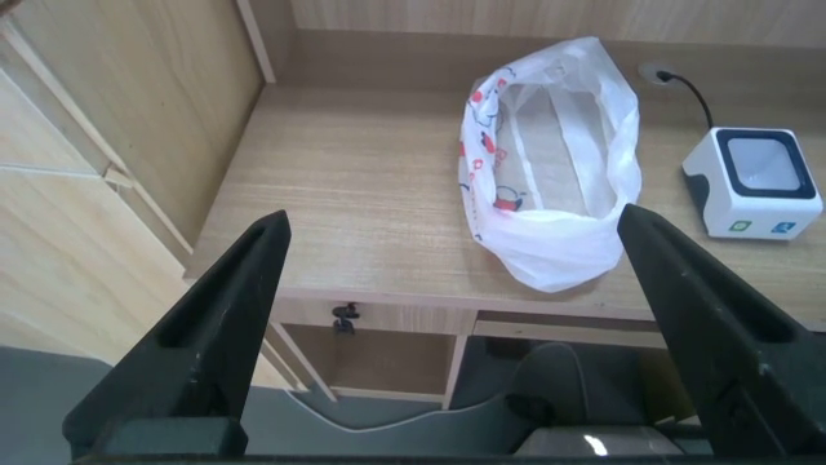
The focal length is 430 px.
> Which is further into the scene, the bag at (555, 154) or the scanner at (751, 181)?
bag
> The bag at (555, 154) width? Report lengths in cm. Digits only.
20.5
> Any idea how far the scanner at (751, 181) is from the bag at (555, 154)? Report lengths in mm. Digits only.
208
